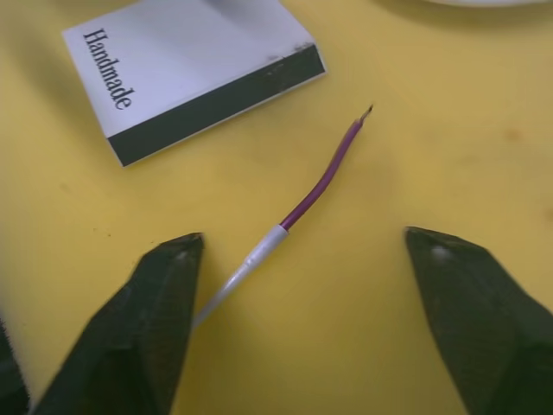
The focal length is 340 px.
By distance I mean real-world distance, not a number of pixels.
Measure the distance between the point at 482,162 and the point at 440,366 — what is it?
72 mm

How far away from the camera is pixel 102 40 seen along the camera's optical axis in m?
0.146

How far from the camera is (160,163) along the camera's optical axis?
4.94 inches

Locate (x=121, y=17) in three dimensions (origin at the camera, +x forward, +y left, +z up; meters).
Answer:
(0.151, 0.069, 0.085)

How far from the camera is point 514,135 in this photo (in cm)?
12.1

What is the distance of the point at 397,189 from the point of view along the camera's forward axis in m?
0.111

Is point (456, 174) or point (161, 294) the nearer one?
point (161, 294)

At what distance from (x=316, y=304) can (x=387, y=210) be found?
0.124ft

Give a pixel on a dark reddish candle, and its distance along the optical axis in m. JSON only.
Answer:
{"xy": [326, 181], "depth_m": 0.110}

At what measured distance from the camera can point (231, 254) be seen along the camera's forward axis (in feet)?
0.346

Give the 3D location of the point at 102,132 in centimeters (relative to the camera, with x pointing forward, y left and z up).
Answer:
(13.3, 6.8, 3.0)

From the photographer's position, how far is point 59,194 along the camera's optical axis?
0.120 metres

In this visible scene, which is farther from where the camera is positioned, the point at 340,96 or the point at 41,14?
the point at 41,14

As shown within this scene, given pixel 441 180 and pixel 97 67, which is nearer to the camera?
pixel 441 180

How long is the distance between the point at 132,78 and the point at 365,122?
93 mm

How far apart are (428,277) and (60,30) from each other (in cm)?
19.0

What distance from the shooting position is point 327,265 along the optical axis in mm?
101

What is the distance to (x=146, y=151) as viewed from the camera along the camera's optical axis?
126 mm
